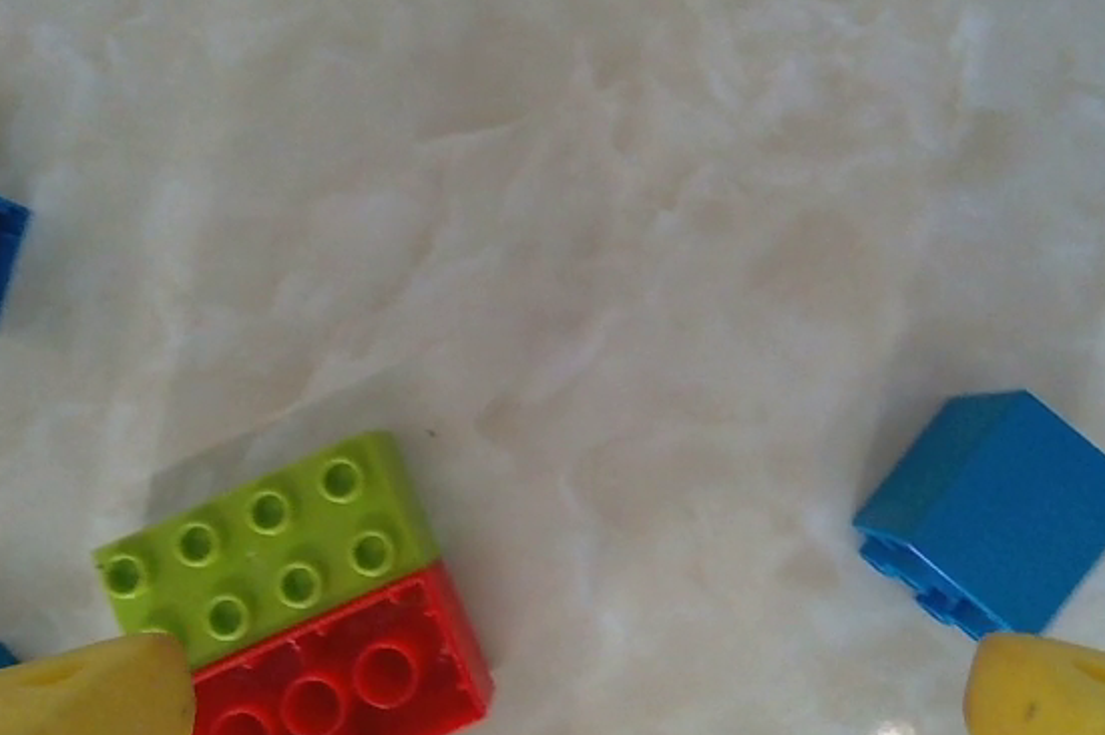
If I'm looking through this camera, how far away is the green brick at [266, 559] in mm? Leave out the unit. 161
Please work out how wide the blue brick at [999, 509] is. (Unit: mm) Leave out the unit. 42
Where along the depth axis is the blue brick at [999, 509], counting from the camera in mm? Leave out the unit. 149
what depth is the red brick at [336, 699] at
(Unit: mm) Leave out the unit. 160
